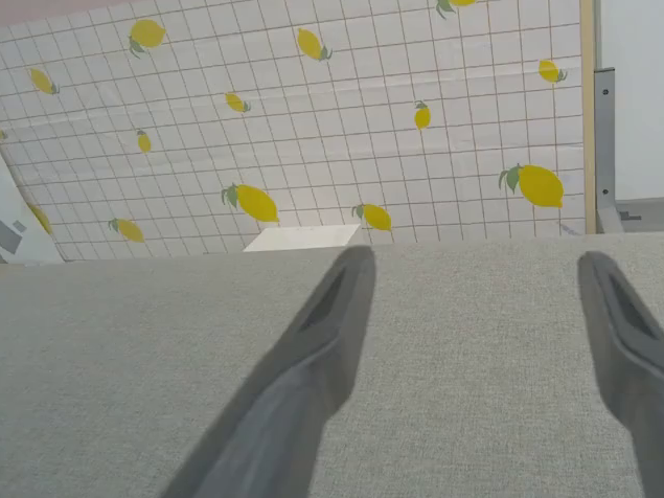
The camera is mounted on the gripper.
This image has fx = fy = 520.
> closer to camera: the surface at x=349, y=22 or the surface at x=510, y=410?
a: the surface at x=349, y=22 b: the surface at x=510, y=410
b
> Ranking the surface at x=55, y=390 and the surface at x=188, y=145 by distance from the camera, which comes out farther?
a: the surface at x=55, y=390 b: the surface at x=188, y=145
b
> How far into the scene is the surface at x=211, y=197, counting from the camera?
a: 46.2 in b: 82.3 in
a
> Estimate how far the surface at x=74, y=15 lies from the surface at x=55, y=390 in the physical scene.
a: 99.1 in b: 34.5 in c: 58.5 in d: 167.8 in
b
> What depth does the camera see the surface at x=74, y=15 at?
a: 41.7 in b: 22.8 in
a
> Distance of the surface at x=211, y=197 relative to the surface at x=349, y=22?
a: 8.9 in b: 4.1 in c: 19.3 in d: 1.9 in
c
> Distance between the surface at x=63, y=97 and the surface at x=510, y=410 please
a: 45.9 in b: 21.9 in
a
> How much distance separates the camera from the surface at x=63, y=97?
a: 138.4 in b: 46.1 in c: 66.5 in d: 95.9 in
b
